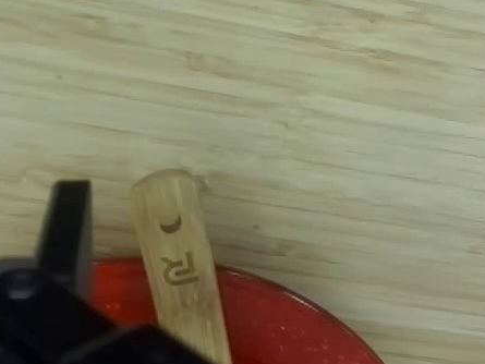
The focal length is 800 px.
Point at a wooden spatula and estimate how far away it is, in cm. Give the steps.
Pixel: (168, 211)
Edges: (149, 282), (214, 268)
Size in pixels = √((214 - 149)² + (282 - 268)²) = 66 px
True size ≈ 2.3 cm
Depth = focal length × true size / size in pixels = 800 × 2.3 / 66 = 27.9 cm
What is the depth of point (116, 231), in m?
0.310
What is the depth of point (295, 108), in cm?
30.5
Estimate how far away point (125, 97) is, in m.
0.297
